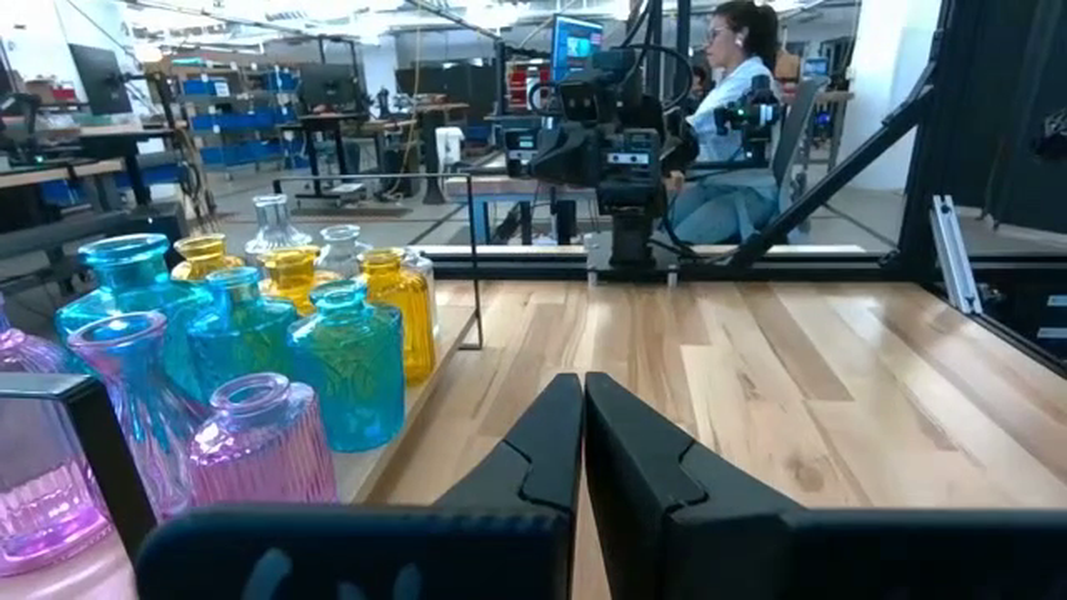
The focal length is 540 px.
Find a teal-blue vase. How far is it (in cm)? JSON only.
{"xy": [345, 342], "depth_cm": 30.3}
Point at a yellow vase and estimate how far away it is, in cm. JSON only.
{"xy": [397, 289], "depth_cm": 39.1}
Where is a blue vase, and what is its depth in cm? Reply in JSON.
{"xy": [124, 259], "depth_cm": 31.6}
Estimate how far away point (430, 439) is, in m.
0.42
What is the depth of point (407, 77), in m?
4.75
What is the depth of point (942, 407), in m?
0.43
